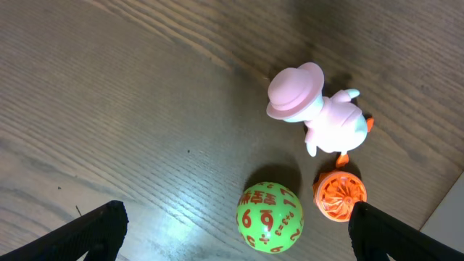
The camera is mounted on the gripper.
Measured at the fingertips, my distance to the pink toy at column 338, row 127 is 6.6 inches.
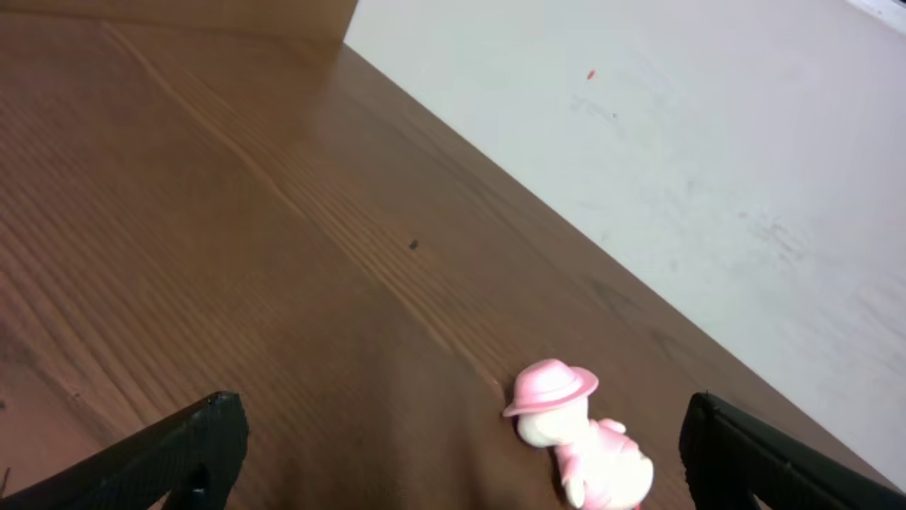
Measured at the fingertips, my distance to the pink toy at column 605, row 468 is 9.2 inches.
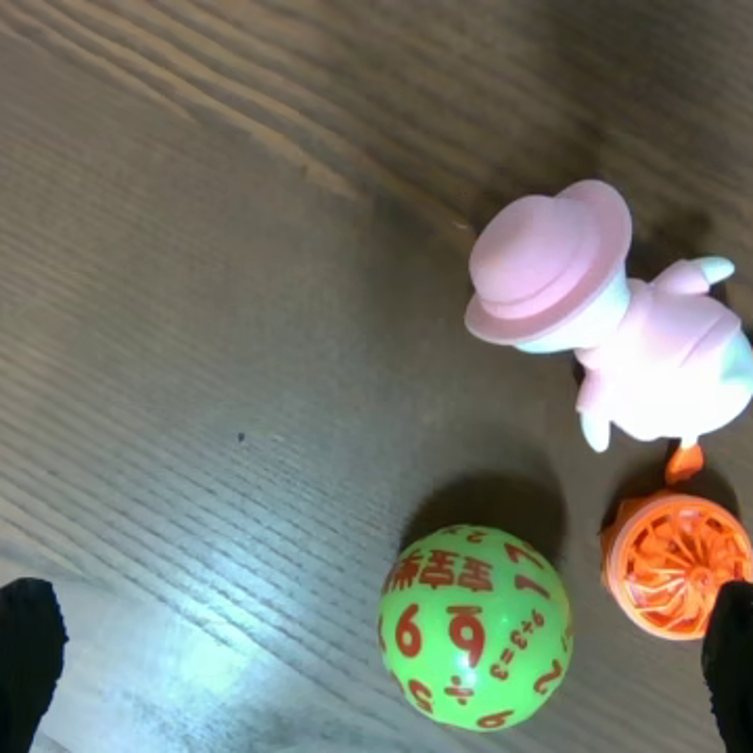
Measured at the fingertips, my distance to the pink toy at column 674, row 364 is 6.6 inches.
